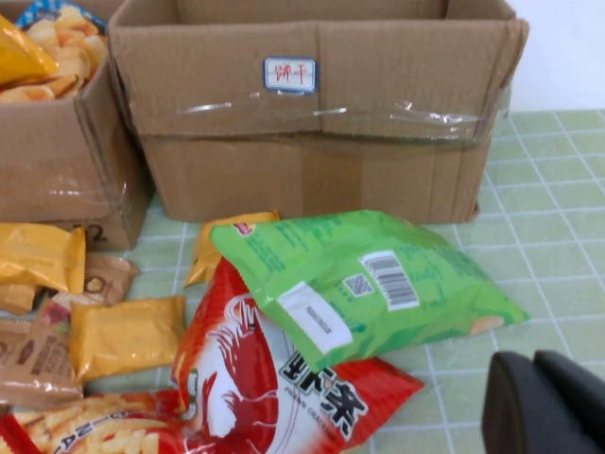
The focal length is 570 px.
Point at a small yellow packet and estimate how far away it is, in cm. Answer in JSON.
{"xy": [130, 336], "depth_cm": 40.0}
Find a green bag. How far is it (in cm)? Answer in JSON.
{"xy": [360, 284], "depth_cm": 32.5}
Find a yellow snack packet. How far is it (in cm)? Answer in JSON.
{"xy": [44, 255], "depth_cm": 43.1}
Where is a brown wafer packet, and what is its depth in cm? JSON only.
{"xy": [36, 380], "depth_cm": 38.2}
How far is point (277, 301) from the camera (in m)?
0.334
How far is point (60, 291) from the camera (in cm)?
43.5
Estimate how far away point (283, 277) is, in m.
0.343
